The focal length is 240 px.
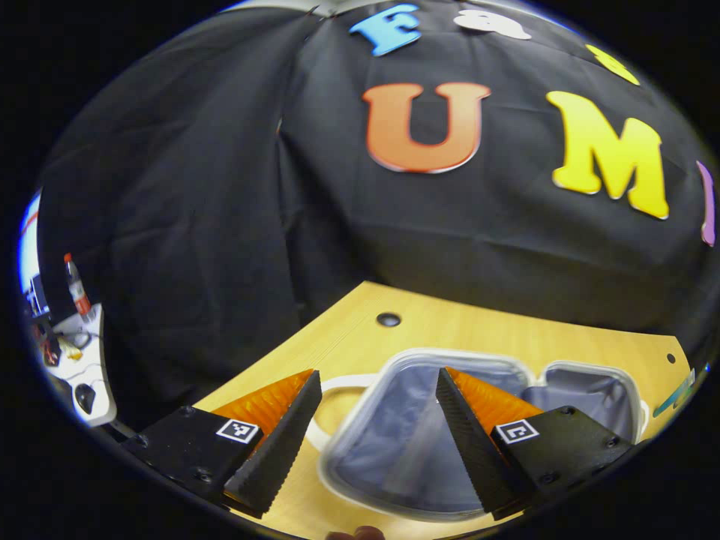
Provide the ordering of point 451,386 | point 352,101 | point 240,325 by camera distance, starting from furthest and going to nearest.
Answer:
point 240,325
point 352,101
point 451,386

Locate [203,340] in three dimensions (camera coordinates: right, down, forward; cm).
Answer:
(-46.0, 22.4, 55.3)

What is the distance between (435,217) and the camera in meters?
0.465

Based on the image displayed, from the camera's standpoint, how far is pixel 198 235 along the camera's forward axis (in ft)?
1.584

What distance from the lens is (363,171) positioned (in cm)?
50.5

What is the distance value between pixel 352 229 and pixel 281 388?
0.493 meters

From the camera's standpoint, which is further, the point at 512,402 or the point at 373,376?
the point at 373,376

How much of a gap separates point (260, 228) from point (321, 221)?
0.160 m

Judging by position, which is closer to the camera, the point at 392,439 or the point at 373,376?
the point at 392,439

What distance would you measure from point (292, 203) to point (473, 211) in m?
0.444

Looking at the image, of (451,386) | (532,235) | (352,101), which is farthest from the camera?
(352,101)

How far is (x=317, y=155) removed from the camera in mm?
519

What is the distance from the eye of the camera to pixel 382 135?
45.6cm

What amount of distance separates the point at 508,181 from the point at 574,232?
18.1cm

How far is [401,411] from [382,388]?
0.126 ft

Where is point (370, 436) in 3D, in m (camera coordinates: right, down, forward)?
(0.005, 0.194, 0.189)

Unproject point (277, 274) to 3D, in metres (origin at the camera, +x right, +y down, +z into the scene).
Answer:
(-0.224, 0.015, 0.620)

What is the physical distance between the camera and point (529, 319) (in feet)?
1.394

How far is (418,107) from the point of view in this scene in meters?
0.394

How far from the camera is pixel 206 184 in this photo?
454 mm

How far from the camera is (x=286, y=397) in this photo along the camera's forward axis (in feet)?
0.339

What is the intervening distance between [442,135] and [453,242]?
26.4cm

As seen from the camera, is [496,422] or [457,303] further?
[457,303]
